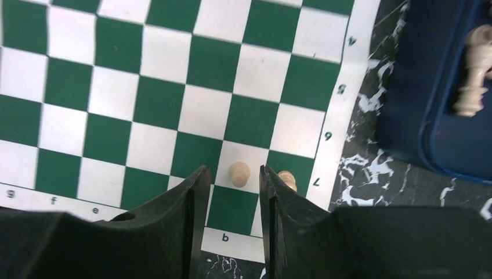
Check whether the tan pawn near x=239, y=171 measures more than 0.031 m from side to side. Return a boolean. False
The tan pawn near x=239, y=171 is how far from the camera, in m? Around 0.199 m.
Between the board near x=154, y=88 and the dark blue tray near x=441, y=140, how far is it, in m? Around 0.226 m.
